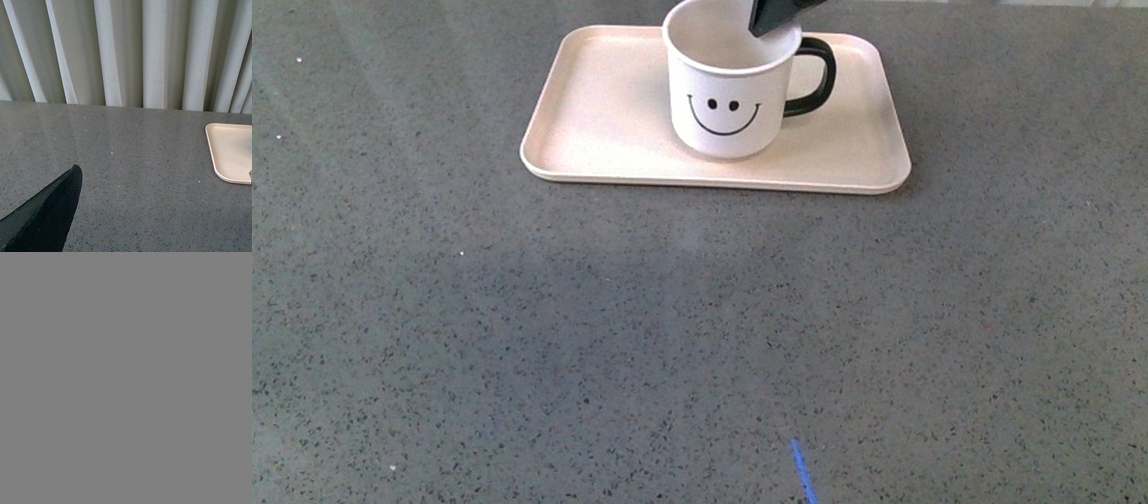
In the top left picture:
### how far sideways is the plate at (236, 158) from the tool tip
20.0cm to the right.

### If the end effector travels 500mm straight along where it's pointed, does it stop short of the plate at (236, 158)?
No.

